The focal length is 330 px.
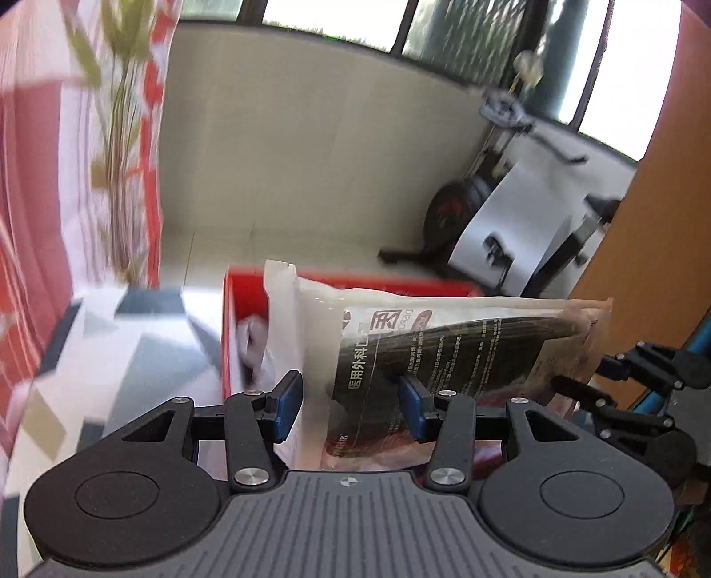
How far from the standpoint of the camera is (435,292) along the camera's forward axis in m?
0.412

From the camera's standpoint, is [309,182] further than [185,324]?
Yes

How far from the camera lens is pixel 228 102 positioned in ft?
4.000

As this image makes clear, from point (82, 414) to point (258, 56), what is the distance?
147.3 cm

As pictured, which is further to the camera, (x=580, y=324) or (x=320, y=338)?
(x=580, y=324)

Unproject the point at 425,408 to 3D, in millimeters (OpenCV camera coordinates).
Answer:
(25, 35, 103)

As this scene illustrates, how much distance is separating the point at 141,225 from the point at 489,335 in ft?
2.369

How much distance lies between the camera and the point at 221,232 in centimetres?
161.4

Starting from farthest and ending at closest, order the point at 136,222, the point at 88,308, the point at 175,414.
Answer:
the point at 136,222, the point at 88,308, the point at 175,414

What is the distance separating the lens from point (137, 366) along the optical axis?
336 mm

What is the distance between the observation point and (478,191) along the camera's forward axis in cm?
139.1

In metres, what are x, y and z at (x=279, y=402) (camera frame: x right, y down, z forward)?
(-0.023, 0.032, 0.102)

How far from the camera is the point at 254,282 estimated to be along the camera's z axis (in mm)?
318

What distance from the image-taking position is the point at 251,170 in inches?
57.52

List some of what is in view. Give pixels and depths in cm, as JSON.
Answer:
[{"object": "exercise bike", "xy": [502, 226], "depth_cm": 124.2}, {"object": "open red box", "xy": [242, 289], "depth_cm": 31.6}]

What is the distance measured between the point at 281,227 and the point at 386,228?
0.597m

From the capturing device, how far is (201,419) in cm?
8.9

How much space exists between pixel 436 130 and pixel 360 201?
22.45 inches
